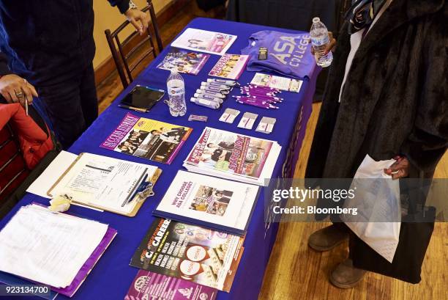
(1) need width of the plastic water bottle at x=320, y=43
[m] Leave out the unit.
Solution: 0.06
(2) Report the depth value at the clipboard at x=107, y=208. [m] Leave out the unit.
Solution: 1.62
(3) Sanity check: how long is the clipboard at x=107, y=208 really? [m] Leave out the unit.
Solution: 0.29
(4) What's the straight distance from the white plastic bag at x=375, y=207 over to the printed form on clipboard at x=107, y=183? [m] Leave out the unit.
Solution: 0.85
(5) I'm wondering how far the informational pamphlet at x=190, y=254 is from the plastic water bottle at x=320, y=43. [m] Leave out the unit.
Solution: 0.86
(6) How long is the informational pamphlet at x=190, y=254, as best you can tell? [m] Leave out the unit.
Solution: 0.27
